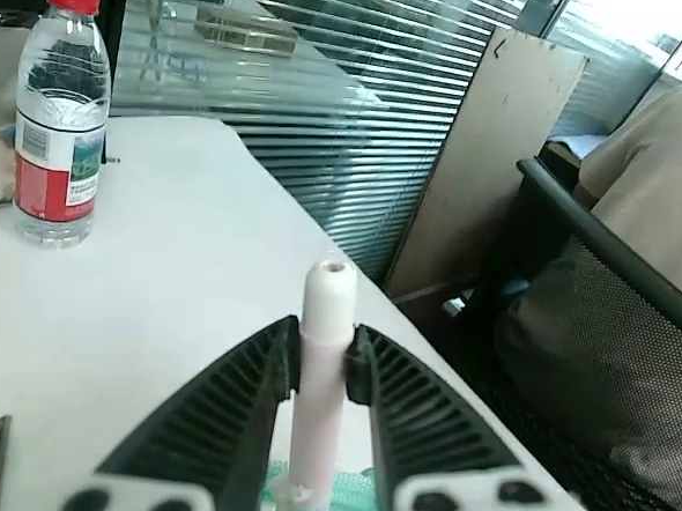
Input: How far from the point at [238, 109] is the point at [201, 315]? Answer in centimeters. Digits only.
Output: 39.8
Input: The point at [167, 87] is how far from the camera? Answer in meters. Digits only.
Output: 0.654
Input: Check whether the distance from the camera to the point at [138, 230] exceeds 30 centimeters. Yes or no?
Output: Yes
